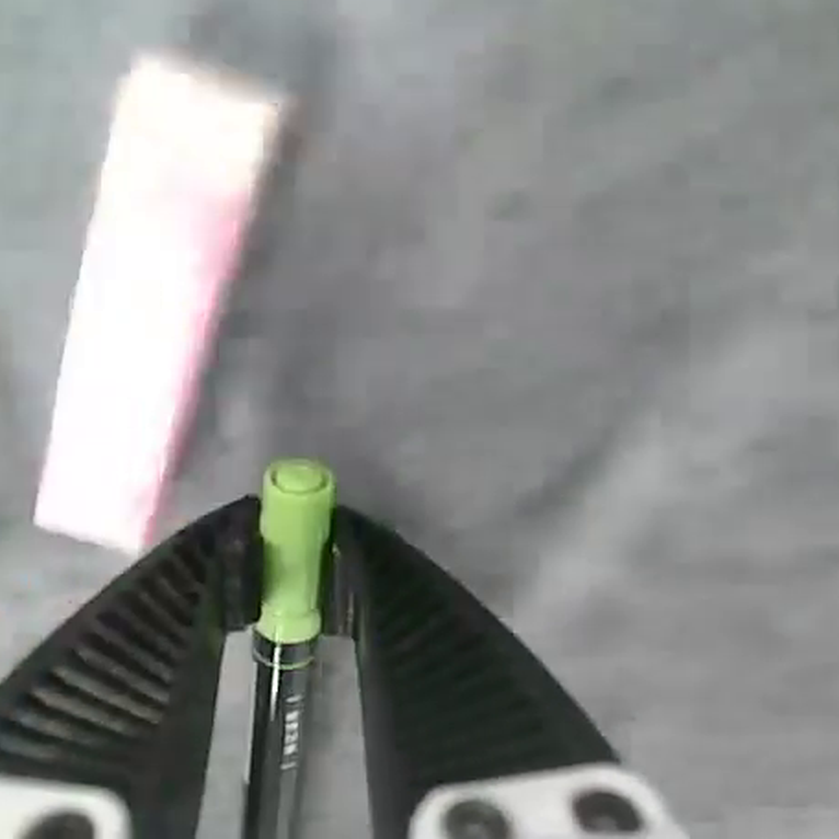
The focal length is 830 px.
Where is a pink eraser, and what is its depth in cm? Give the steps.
Pixel: (192, 140)
Opposite edges: (76, 285), (216, 324)
Size in the image = √((216 − 76)² + (324 − 285)²) = 145 px
Physical size ≈ 1.7 cm
Distance from the camera = focal length × physical size / size in the image = 830 × 1.7 / 145 = 9.7 cm
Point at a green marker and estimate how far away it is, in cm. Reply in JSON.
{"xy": [297, 484], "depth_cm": 11.8}
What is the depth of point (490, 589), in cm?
13.4
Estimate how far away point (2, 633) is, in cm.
14.3
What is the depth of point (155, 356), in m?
0.106
